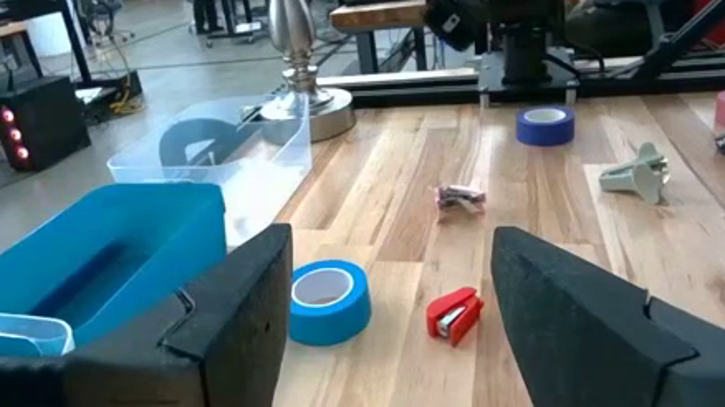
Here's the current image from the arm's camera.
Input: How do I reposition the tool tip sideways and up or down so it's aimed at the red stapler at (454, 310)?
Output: Right 5.9 cm / down 15.1 cm
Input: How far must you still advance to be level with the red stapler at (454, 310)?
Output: 20.1 cm
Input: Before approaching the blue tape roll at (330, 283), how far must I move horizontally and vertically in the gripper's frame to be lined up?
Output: Left 2.3 cm / down 15.1 cm
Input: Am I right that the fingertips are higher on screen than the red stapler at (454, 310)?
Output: Yes
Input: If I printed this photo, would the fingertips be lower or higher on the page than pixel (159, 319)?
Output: Higher
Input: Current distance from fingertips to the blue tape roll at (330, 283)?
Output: 27.8 cm
